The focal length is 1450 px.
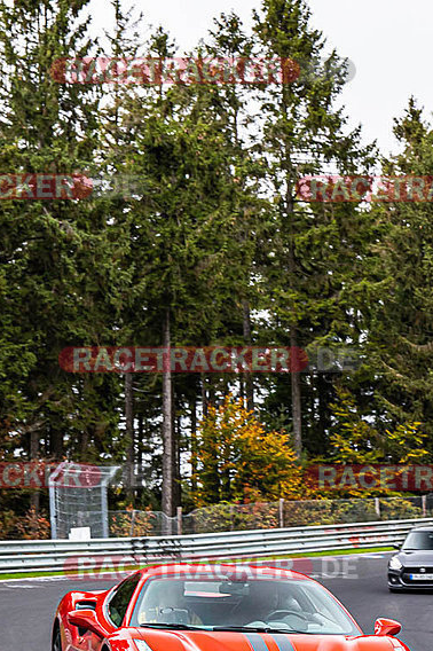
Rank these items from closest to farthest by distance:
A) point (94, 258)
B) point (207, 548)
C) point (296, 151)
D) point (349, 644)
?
point (349, 644) → point (207, 548) → point (94, 258) → point (296, 151)

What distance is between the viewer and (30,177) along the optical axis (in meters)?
52.3

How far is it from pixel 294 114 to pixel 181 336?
12345 millimetres

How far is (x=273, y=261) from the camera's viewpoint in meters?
62.2

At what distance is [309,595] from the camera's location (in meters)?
10.5

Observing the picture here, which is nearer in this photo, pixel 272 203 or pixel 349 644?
pixel 349 644

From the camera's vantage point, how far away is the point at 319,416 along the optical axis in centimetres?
6555

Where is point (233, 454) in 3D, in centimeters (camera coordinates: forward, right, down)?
(4943, 57, 440)

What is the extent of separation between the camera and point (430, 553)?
1133 inches

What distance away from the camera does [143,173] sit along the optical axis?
2116 inches

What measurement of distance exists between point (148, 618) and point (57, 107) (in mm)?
45806

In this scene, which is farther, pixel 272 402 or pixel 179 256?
pixel 272 402

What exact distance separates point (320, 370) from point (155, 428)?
9345 millimetres

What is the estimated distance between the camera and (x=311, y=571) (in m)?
32.1

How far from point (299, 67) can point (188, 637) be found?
55899 millimetres

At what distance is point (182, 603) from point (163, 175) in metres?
44.2

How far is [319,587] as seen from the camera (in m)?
10.7

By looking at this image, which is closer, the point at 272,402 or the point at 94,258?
the point at 94,258

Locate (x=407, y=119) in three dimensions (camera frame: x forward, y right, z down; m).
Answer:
(73.63, 9.60, -10.34)

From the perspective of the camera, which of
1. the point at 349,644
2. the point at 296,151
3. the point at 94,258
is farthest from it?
the point at 296,151

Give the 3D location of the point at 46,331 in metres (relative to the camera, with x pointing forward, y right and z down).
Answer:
(54.36, -6.37, 0.24)

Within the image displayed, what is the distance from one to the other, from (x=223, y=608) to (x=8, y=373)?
42.6 metres

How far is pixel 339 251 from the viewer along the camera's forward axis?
203ft
